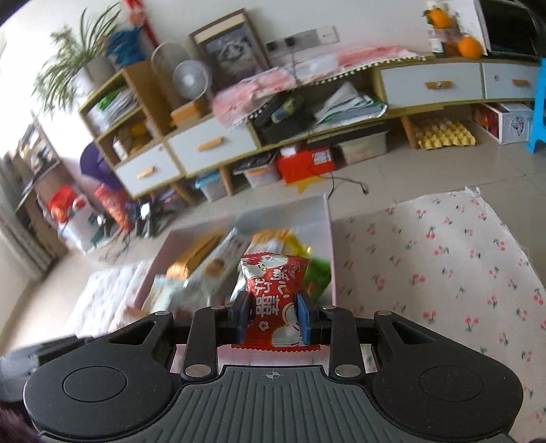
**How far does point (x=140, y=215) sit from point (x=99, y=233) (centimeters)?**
59.7 cm

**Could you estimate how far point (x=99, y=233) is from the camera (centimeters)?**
154.2 cm

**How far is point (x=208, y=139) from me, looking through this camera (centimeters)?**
99.9 cm

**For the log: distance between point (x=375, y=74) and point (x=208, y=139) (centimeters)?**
72.4 cm

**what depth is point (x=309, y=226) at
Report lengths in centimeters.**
34.9 cm

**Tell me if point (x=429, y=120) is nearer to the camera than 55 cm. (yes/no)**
No

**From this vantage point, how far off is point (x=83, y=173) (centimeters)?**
111.7 cm

